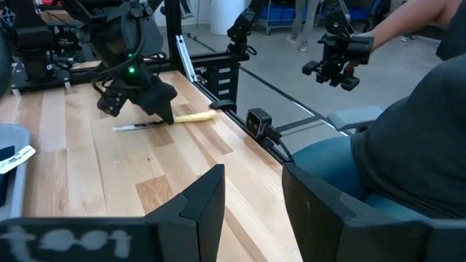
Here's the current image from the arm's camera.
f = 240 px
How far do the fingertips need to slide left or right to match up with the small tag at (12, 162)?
For the small tag at (12, 162): 13.4 in to the left.
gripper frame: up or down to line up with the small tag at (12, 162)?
For pointing at the small tag at (12, 162), the required vertical shift in gripper coordinates is down.
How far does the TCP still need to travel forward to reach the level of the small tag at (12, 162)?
8.4 in from the fingertips.
